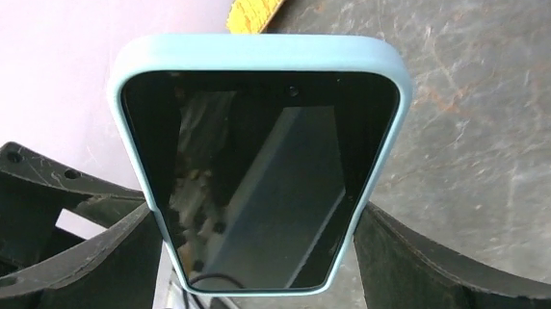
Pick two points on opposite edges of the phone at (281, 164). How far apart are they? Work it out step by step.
Physical span ≈ 7.2 cm
Opposite edges: (133, 164), (382, 164)
Span in pixels = 382 − 133 = 249 px
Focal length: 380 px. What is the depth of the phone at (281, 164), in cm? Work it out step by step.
Distance = focal length × physical span ÷ span in pixels = 380 × 7.2 ÷ 249 = 11.0 cm
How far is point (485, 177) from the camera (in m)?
0.284
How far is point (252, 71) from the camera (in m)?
0.086
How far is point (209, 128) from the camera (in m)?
0.099
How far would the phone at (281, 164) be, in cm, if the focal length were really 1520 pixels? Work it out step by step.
Distance = focal length × physical span ÷ span in pixels = 1520 × 7.2 ÷ 249 = 44.0 cm
